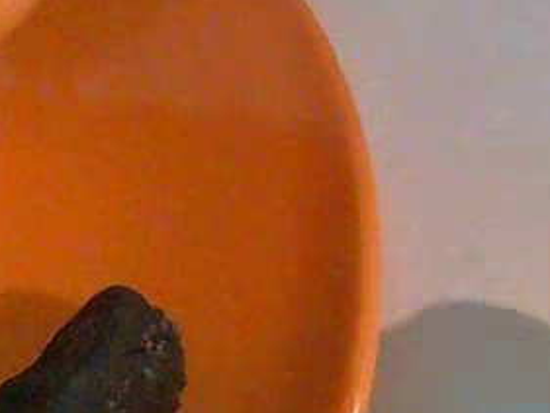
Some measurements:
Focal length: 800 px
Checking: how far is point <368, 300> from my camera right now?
Around 10 cm
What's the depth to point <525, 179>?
Around 14 cm
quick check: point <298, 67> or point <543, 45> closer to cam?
Point <298, 67>
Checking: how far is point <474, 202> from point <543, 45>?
Around 5 cm
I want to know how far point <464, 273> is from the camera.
Around 13 cm
